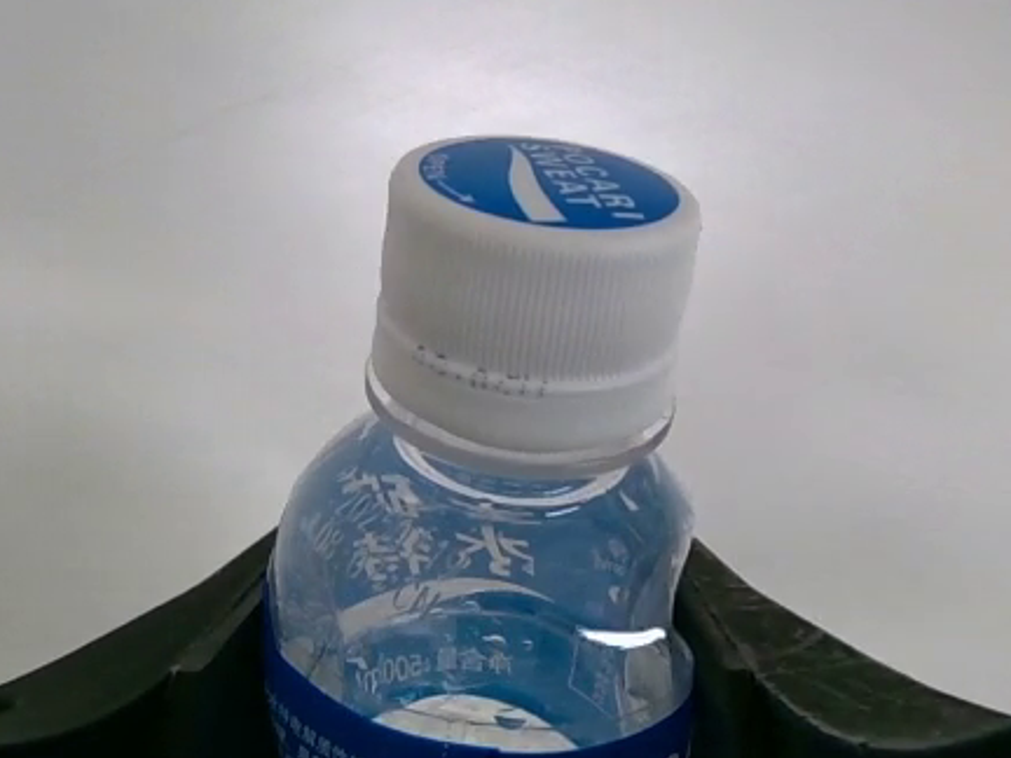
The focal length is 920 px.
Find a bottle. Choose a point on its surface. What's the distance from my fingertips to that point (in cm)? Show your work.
Where the fingertips would meet: at (482, 532), depth: about 14.9 cm
Bottle: at (485, 653), depth: about 9.0 cm
Ahead = object depth - fingertip depth = 9.0 - 14.9 = -5.9 cm
Right of the fingertips: about 0.3 cm
Down from the fingertips: about 0.6 cm
Straight-line distance = sqrt(ahead^2 + right^2 + down^2) = sqrt((-5.9)^2 + 0.3^2 + 0.6^2) = 5.9 cm
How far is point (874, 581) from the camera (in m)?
0.388
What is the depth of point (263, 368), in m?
0.275
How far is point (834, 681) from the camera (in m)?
0.079
